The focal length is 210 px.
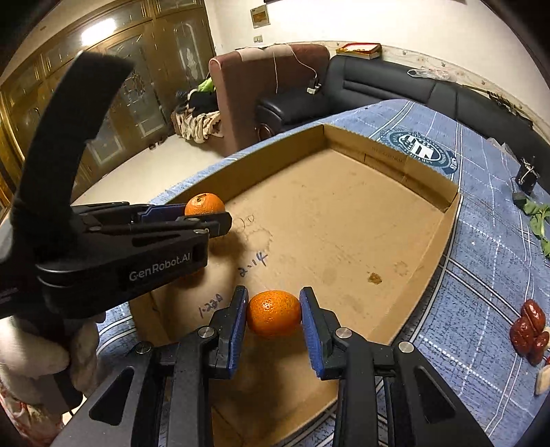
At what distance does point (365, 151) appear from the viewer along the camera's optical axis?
23.6 centimetres

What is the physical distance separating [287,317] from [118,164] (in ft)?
11.19

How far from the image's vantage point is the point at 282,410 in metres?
0.10

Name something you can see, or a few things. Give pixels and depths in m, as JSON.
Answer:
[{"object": "box", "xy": [344, 224], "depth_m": 0.189}]

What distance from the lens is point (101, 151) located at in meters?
2.08

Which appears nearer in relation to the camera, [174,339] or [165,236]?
[165,236]

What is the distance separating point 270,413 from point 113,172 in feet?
10.78

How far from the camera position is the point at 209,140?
181.8 cm

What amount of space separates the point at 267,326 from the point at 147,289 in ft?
0.20

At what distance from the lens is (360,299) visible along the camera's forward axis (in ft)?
0.47

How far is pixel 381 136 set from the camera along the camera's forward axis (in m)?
0.30

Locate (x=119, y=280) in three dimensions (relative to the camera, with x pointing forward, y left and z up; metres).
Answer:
(0.059, 0.054, -0.015)

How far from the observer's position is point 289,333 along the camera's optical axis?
0.348ft

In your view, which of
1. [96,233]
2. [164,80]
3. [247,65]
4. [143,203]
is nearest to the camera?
[96,233]

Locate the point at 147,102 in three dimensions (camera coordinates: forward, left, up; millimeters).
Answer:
(2188, 1778, 1928)

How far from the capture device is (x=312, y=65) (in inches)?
47.28

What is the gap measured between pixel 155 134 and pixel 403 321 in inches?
135.40

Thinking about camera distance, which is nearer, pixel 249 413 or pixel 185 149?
pixel 249 413
